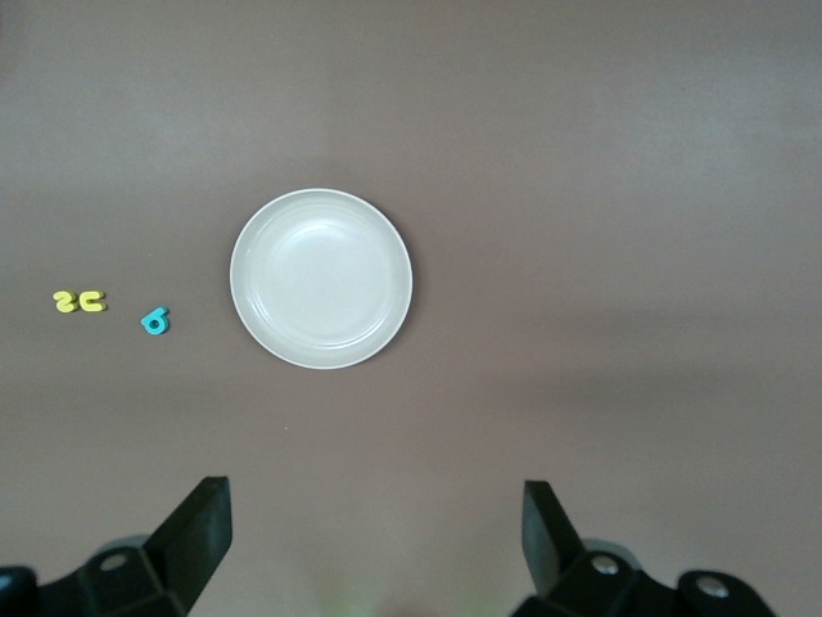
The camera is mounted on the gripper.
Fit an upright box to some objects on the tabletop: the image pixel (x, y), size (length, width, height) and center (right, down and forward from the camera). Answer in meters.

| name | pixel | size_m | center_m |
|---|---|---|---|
| white plate | [320, 278] | [0.193, 0.192, 0.020] | [-0.098, -0.030, 0.555] |

